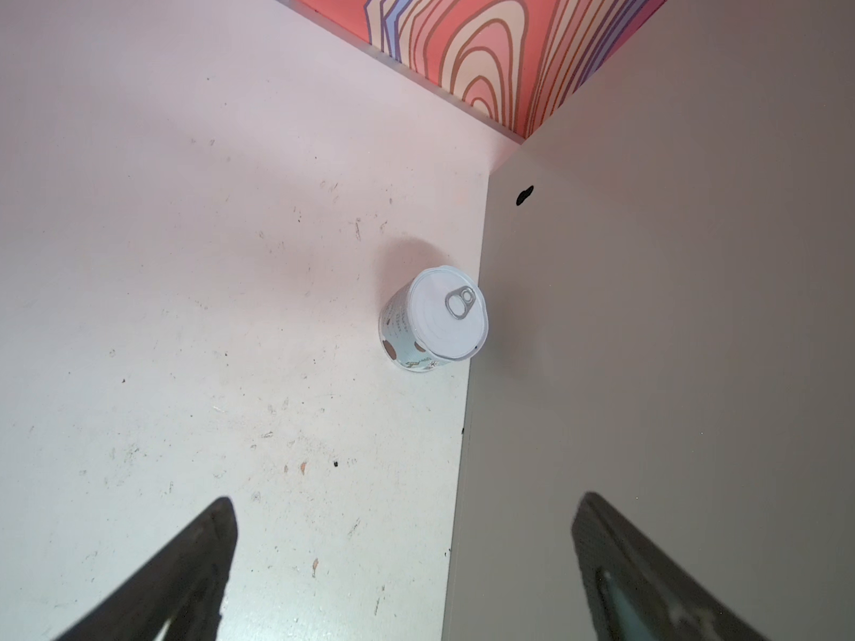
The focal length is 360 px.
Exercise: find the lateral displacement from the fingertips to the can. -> My estimate is 0.027 meters to the right.
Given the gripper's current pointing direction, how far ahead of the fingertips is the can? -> Around 0.188 meters forward.
